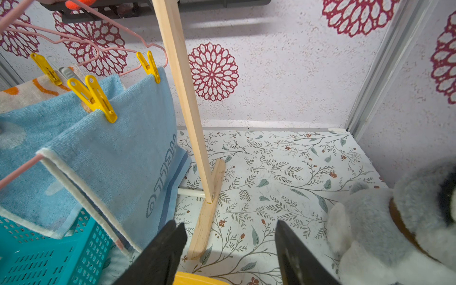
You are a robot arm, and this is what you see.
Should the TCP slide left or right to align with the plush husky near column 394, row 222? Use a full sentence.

The plush husky near column 394, row 222 is positioned to the gripper's right.

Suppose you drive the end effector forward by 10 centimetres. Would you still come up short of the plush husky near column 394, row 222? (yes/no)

no

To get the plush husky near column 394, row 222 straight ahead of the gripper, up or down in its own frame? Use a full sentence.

In the tool frame, pointing straight at the plush husky near column 394, row 222 requires the gripper to move down.

